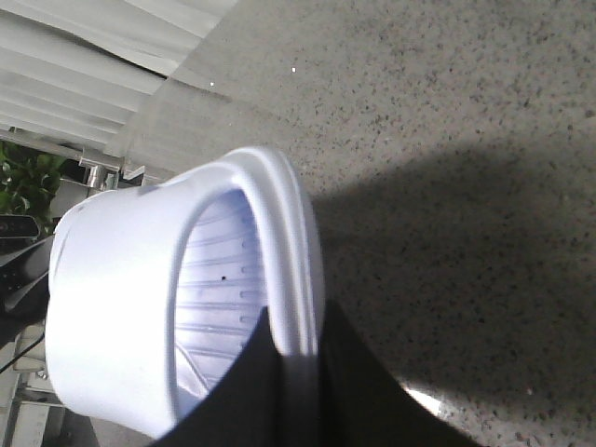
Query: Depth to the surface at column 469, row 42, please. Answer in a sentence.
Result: The depth of the surface at column 469, row 42 is 228 mm.
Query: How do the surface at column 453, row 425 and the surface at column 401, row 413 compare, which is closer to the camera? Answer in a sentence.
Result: Comparing the surface at column 453, row 425 with the surface at column 401, row 413, the nearer to the camera is the surface at column 401, row 413.
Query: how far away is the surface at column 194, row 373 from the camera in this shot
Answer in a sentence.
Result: The surface at column 194, row 373 has a depth from the camera of 165 mm.
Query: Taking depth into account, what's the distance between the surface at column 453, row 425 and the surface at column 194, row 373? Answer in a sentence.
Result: The surface at column 453, row 425 and the surface at column 194, row 373 are 104 mm apart.
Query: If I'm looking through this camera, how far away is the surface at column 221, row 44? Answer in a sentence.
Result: The photo places the surface at column 221, row 44 at a depth of 622 mm.
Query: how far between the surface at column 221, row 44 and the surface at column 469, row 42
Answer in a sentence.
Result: The vector from the surface at column 221, row 44 to the surface at column 469, row 42 has a length of 461 mm.
